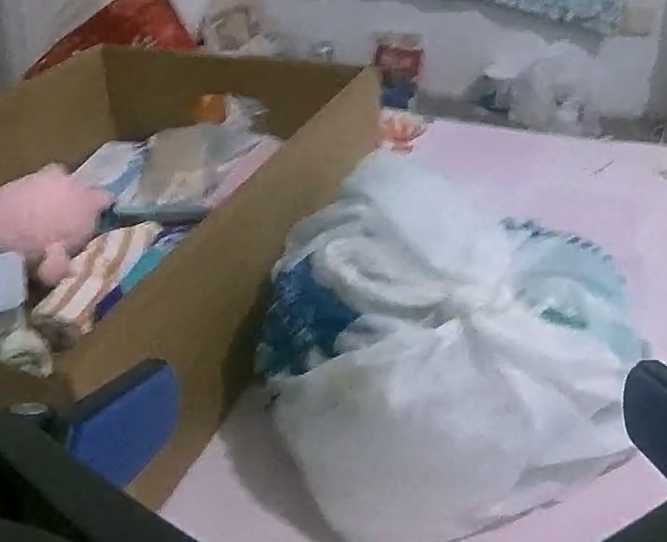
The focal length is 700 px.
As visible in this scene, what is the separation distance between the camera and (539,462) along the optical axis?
30.9 centimetres

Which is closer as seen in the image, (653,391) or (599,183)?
(653,391)

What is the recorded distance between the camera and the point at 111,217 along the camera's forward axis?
0.545m

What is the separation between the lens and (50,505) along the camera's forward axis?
0.070m

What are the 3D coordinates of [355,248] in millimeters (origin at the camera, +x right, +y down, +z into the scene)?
(11, -11, 355)

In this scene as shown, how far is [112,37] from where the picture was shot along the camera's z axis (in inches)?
58.83

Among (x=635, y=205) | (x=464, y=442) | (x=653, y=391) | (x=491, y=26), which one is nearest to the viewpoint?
(x=653, y=391)

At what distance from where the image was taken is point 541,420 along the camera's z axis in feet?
1.011

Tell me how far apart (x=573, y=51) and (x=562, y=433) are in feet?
5.584

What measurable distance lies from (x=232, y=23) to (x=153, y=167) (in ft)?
4.787

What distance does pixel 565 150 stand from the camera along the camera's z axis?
67.0 cm

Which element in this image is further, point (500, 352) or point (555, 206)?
point (555, 206)

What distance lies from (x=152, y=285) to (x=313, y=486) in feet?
0.392

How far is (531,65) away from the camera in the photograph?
181.7 centimetres

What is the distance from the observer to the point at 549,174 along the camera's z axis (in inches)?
24.60

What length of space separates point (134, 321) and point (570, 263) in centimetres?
22.9

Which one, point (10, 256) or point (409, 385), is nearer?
point (409, 385)

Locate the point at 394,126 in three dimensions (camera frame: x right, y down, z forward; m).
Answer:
(0.063, -0.151, 0.724)

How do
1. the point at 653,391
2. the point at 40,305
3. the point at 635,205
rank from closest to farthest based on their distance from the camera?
the point at 653,391 < the point at 40,305 < the point at 635,205

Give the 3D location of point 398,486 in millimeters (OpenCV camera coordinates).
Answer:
(28, 96, 302)

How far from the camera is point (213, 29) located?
6.116 ft

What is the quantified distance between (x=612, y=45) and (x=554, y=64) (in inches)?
6.80

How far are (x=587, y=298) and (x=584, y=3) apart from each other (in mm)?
1600
